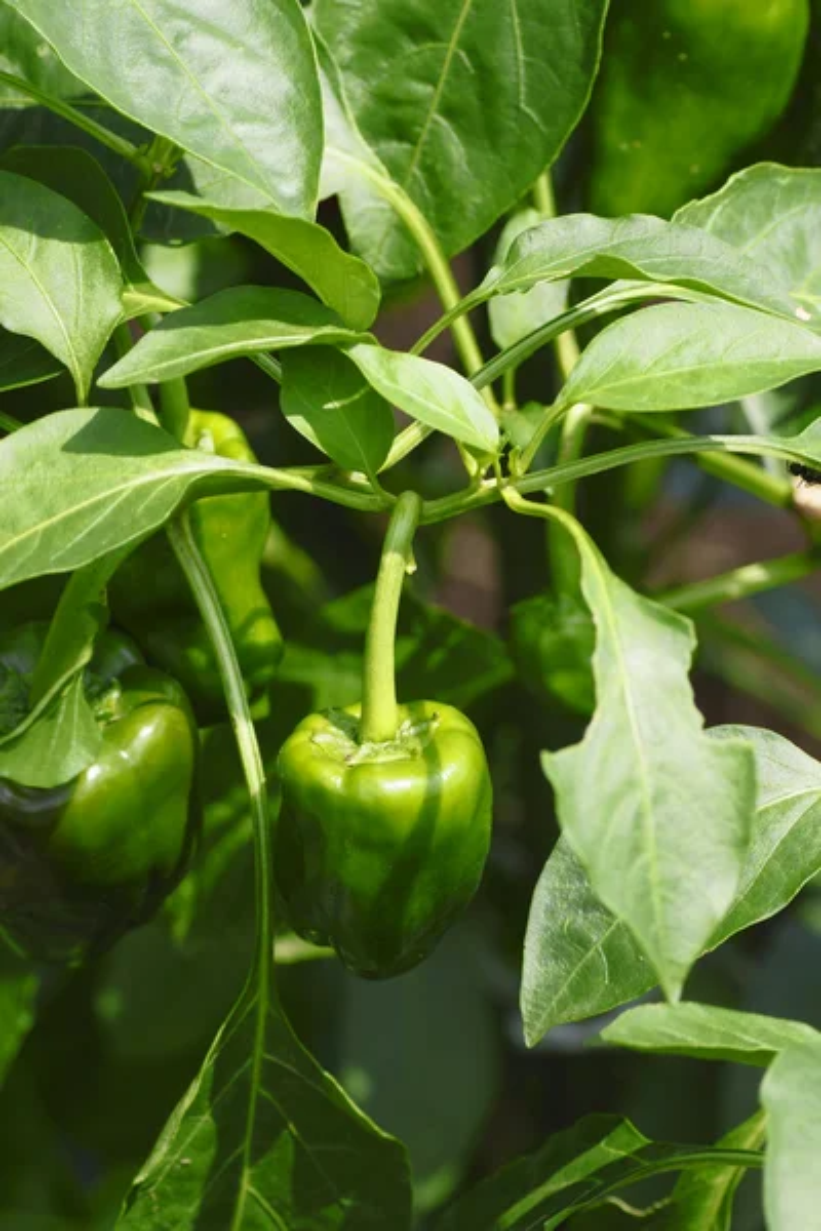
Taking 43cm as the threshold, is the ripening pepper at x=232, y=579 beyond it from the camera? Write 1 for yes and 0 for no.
1
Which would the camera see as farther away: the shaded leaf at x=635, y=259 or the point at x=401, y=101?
the point at x=401, y=101
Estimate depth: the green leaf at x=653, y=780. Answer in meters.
0.618m
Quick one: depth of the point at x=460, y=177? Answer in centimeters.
81.0cm
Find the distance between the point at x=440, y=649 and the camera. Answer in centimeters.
87.5cm
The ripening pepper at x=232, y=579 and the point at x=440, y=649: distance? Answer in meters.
0.098m
